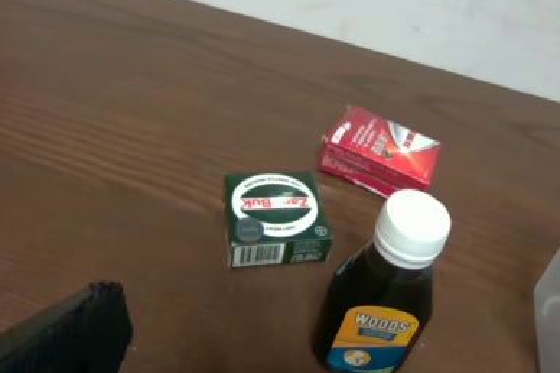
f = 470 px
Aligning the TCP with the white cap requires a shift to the right.
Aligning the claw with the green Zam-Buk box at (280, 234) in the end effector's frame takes 4 centimeters left and 11 centimeters down.
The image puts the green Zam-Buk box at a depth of 29 centimeters.
